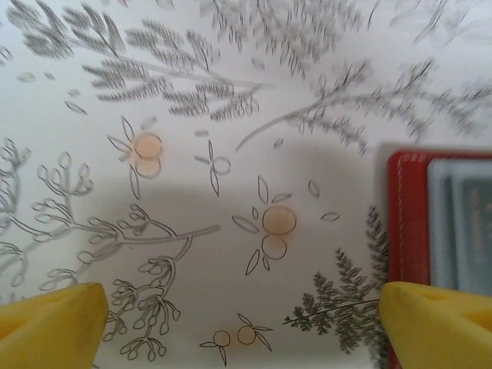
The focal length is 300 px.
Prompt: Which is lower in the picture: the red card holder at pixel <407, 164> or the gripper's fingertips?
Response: the gripper's fingertips

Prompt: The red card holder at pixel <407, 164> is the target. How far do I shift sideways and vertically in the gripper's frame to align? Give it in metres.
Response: right 0.058 metres, up 0.029 metres

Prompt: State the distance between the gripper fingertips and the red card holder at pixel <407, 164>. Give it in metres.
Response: 0.075 metres

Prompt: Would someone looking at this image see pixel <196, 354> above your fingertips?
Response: no

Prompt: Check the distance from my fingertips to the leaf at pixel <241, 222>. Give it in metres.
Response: 0.029 metres

